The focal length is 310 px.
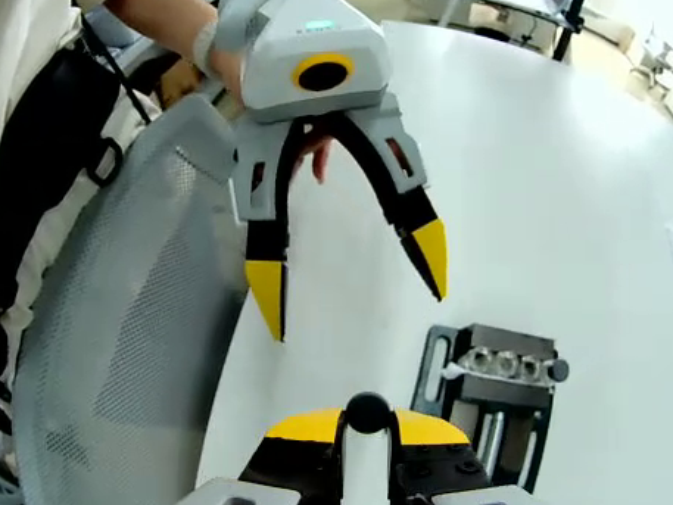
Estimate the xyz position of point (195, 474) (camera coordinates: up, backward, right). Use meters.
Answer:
(-0.228, -0.242, -0.153)

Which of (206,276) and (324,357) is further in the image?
(206,276)

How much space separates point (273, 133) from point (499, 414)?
25.4 cm

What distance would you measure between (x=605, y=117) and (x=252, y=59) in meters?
0.675

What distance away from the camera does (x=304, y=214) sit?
1.120 feet

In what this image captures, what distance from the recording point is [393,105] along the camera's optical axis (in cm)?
16.9

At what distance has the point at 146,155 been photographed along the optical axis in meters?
0.231

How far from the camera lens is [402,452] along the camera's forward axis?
0.236ft

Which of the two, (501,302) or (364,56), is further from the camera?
(501,302)

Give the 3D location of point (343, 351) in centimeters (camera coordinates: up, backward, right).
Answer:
(-8.8, -27.1, 0.6)

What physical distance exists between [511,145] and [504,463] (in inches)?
15.44

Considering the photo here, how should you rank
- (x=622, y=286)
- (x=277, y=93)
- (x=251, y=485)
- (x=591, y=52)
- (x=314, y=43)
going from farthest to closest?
(x=591, y=52) > (x=622, y=286) > (x=277, y=93) > (x=314, y=43) > (x=251, y=485)

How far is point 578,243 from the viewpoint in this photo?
29.7 centimetres

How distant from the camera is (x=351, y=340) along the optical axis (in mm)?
276

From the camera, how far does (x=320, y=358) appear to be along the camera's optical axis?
270 millimetres

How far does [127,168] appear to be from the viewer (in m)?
0.218

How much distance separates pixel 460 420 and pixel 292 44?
26.9 centimetres

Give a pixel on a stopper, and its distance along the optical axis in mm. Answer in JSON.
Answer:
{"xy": [368, 411], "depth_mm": 118}
